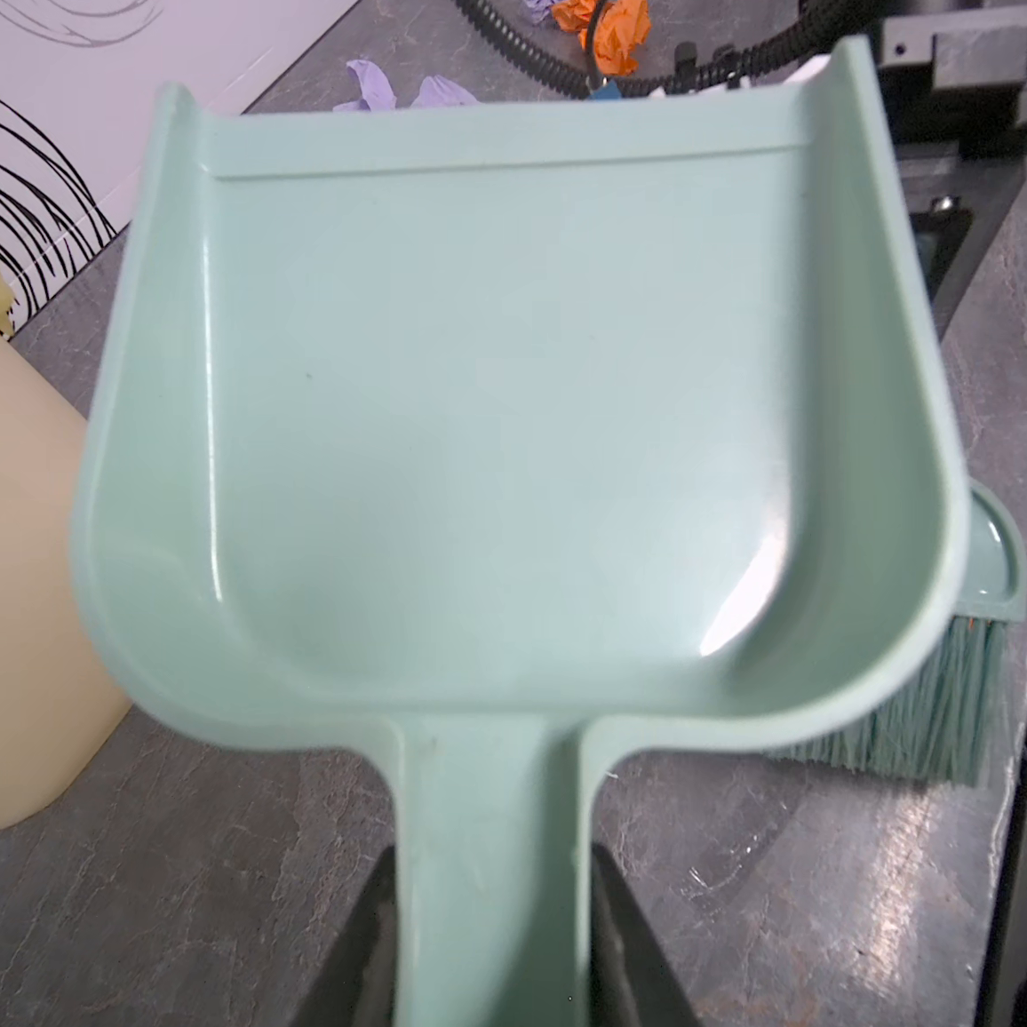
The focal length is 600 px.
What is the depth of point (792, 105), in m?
0.126
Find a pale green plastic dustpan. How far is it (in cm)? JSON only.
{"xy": [524, 497], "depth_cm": 11.9}
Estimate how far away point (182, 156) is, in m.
0.127
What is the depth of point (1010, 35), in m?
0.173
